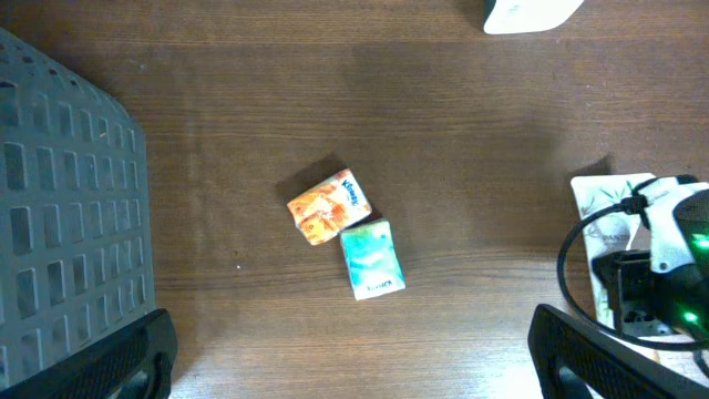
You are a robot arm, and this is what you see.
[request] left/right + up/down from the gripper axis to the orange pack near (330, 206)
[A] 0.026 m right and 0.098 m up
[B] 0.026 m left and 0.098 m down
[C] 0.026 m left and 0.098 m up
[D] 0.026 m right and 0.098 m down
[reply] B
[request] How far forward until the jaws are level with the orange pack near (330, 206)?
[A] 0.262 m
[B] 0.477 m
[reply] A
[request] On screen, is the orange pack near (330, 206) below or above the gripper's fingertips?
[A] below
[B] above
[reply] B
